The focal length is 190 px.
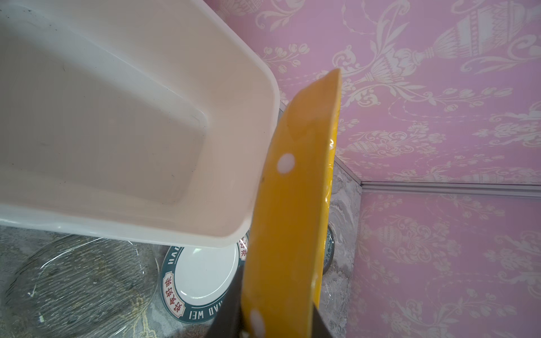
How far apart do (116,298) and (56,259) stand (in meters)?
0.09

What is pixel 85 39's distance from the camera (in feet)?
0.87

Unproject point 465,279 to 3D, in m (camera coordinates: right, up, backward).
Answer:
(0.643, -0.346, -0.617)

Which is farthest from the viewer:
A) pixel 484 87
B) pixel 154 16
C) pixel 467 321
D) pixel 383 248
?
pixel 383 248

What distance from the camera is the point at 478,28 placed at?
11.55 inches

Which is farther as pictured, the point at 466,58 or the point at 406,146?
the point at 406,146

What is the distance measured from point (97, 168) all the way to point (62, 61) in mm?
139

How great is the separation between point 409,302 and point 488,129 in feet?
1.95

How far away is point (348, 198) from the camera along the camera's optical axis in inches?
31.72

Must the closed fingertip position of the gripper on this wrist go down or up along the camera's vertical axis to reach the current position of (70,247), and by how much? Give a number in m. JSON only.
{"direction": "down", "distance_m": 0.050}

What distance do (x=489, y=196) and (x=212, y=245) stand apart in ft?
3.06

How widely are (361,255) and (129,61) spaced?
3.258 feet

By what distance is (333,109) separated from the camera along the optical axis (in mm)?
64

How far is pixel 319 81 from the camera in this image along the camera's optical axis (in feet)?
0.25

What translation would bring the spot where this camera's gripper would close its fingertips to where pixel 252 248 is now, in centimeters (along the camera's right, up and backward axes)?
(-0.5, 2.3, 2.6)

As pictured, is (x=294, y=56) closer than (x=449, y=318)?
Yes

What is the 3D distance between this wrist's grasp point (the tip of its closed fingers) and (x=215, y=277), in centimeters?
34.3

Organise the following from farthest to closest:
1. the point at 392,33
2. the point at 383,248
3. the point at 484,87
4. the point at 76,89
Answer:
the point at 383,248 → the point at 484,87 → the point at 392,33 → the point at 76,89

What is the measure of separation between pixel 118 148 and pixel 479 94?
0.67 metres

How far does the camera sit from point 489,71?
0.34 metres

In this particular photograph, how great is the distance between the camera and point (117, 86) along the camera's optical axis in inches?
11.40

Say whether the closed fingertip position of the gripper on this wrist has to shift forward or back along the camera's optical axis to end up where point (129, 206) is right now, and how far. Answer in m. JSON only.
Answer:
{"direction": "forward", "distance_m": 0.198}

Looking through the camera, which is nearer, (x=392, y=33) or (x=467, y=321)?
(x=392, y=33)

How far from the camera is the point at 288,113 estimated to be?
0.253 feet

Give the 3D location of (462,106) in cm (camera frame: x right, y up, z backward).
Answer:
(42.9, 12.2, -41.8)

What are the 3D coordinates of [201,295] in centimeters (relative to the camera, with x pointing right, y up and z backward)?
(-12.7, -22.8, -35.7)

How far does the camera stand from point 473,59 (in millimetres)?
332
